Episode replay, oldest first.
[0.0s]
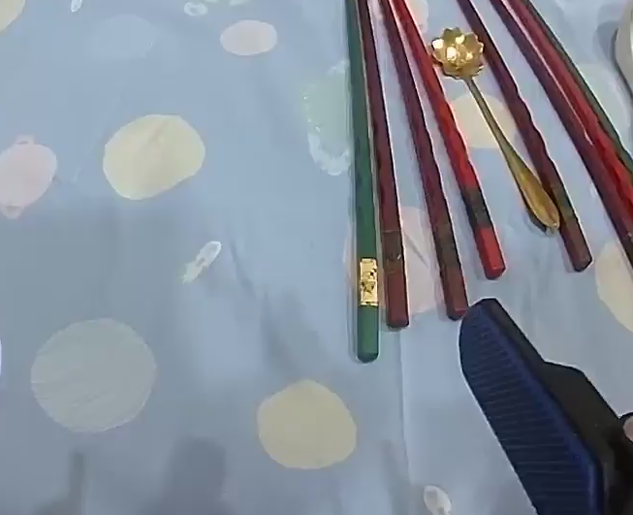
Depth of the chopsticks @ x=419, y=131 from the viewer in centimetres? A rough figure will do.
approximately 26 cm
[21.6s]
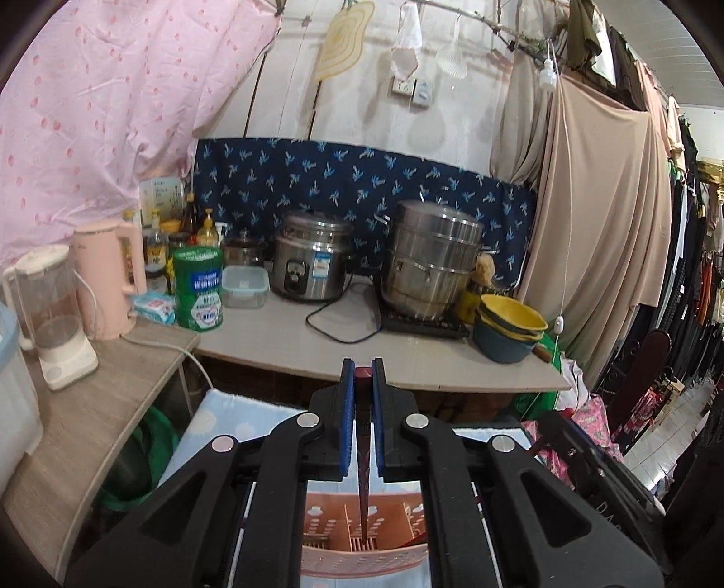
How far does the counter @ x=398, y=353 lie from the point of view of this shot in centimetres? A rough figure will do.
approximately 70 cm
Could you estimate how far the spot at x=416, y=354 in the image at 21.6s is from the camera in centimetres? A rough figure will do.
approximately 71 cm
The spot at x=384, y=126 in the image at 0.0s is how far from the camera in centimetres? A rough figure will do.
approximately 26 cm
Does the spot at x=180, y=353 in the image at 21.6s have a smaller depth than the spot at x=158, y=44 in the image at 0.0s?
no
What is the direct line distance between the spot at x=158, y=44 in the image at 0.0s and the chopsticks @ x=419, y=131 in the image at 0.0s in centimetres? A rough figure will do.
approximately 14 cm
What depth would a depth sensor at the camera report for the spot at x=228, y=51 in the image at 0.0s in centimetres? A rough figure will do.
approximately 29 cm
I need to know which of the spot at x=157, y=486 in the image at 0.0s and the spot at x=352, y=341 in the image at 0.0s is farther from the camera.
the spot at x=352, y=341 in the image at 0.0s
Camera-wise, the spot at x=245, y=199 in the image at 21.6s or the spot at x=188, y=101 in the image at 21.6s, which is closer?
the spot at x=188, y=101 in the image at 21.6s
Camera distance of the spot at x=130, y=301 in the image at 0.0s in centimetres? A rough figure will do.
approximately 22 cm
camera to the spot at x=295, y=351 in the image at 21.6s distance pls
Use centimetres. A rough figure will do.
approximately 62 cm
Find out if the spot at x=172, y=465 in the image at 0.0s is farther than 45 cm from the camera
no
